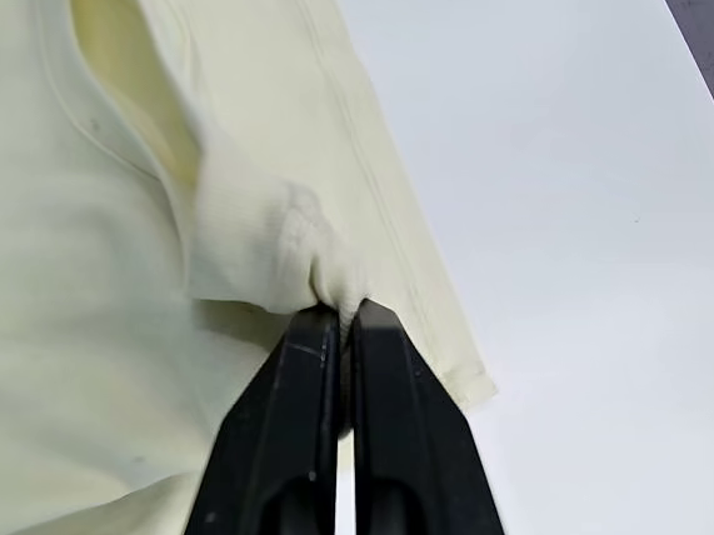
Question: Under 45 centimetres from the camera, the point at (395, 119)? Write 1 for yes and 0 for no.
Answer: 1

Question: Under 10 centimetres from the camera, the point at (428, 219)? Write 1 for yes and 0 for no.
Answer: 0

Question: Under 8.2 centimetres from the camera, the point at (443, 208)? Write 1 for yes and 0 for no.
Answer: 0

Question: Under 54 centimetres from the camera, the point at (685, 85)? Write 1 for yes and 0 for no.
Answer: 1

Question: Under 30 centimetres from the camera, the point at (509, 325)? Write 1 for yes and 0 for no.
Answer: 1

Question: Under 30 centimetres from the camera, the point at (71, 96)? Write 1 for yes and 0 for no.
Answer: 1

